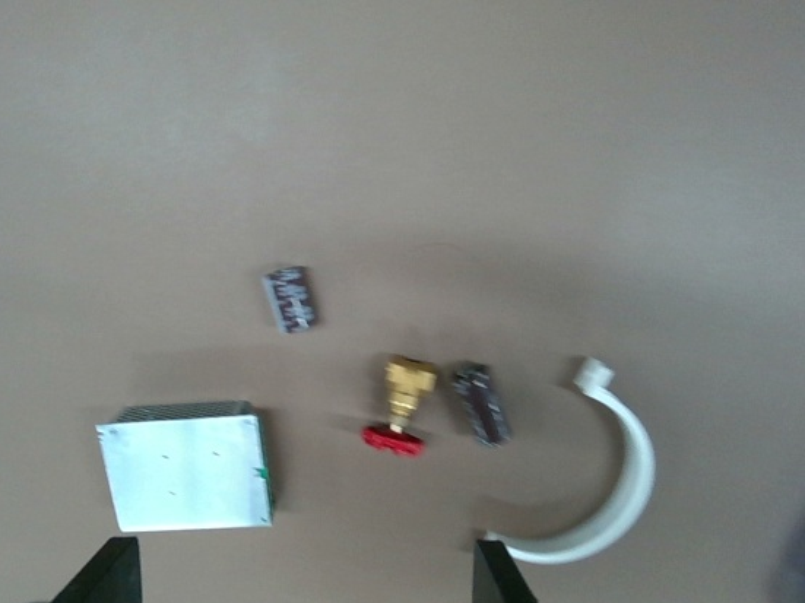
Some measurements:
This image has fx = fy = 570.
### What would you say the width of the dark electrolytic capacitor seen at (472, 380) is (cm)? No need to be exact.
approximately 3 cm

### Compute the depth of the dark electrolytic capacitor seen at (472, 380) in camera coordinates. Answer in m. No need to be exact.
approximately 0.44 m

